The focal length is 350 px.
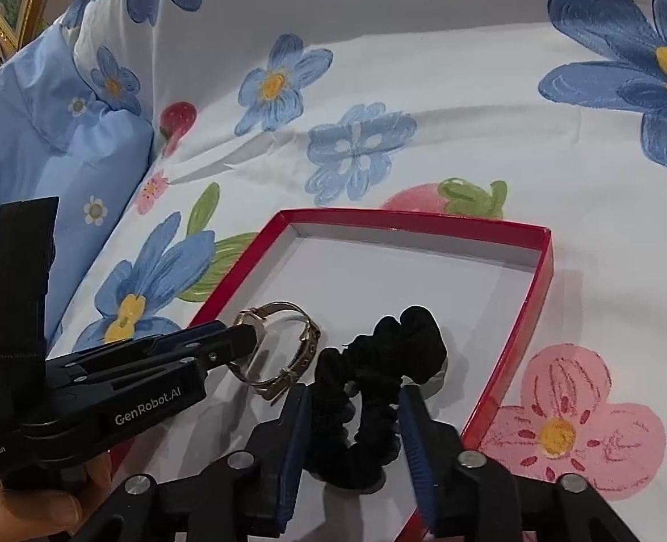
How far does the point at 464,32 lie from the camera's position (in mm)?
250

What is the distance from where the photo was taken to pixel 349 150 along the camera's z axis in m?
0.29

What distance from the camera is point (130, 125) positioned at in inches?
20.79

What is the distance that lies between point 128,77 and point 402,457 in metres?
0.68

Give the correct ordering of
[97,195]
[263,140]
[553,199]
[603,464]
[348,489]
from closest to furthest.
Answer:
[603,464] → [348,489] → [553,199] → [263,140] → [97,195]

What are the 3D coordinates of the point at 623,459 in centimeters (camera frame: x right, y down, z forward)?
(10.6, 6.6, 8.0)

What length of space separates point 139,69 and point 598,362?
674 mm

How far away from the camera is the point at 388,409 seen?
0.13 metres

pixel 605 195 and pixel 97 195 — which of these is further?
pixel 97 195

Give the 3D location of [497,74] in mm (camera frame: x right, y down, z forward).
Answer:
(128, -162, 228)

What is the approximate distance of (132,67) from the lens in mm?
455

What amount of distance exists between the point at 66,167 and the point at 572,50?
0.76m

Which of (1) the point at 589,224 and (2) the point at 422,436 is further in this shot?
(1) the point at 589,224

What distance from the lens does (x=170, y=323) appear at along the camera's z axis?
0.938ft

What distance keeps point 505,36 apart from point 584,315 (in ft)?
0.83

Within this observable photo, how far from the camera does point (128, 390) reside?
106 mm

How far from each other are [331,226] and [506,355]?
16.4 cm

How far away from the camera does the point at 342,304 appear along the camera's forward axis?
208mm

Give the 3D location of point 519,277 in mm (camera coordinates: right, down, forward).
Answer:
(90, 2, 154)

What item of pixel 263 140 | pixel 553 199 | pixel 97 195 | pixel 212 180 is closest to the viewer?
pixel 553 199

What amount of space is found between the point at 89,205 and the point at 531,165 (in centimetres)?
62.2

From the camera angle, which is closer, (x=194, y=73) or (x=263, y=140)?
(x=263, y=140)

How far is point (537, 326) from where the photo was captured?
13.5cm
